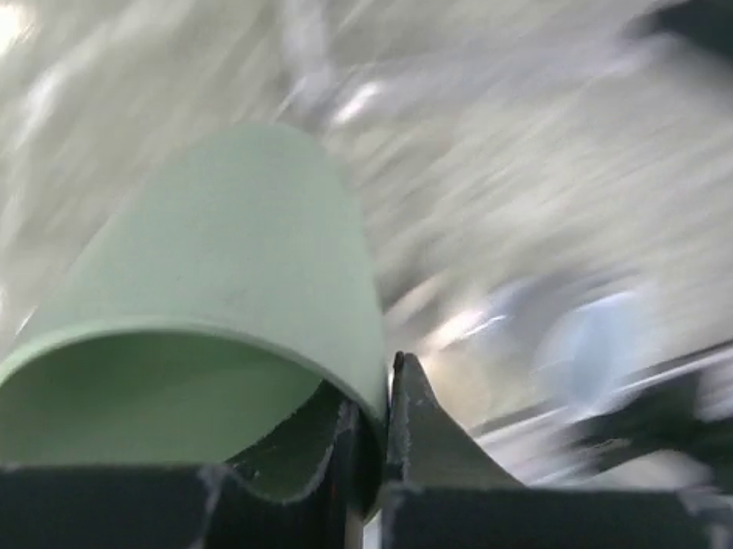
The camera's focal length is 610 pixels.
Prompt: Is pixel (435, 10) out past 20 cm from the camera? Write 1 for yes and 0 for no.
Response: 1

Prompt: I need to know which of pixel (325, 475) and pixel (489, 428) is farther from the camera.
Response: Pixel (489, 428).

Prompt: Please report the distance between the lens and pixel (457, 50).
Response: 42.3 cm.

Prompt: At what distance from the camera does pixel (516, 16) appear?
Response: 44.0 cm.

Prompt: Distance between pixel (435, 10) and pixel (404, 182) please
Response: 11.7 cm.

